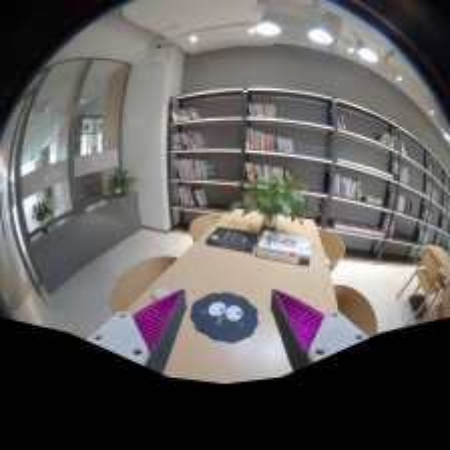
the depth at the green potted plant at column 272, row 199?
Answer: Its depth is about 36.0 inches.
